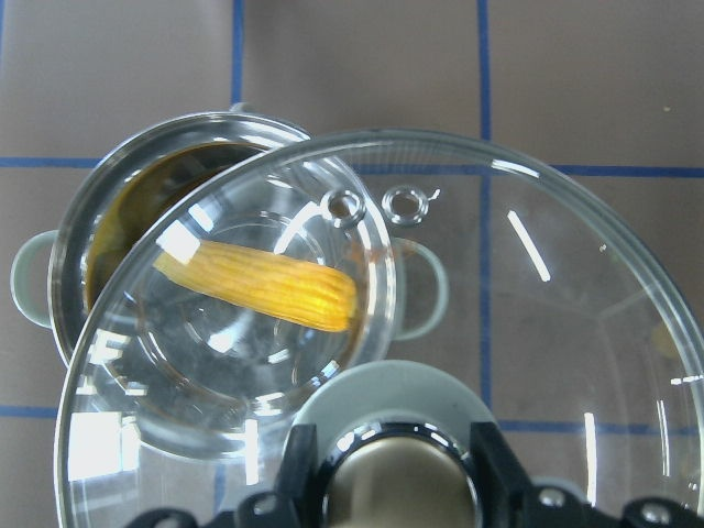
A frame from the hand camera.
How much depth separates pixel <201, 179> from pixel <303, 18>? [centimetres] Reply in plain English. Close to 8 cm.
How much depth separates pixel <448, 509> from pixel <6, 62>? [centimetres] Reply in plain English. Close to 38 cm.
How much depth separates pixel <112, 297> from pixel <677, 114>? [centimetres] Reply in plain English. Close to 29 cm.
What distance is pixel <4, 122> from the camera at? [centimetres] Reply in plain English. Maybe 51 cm.
How far does pixel <6, 62> sit from pixel <303, 18>? [centimetres] Reply in plain English. Roughly 30 cm in a straight line.
Please compute the straight-line distance between pixel <677, 114> and pixel <201, 179>. [centimetres] Reply in plain English. 45 cm or so.
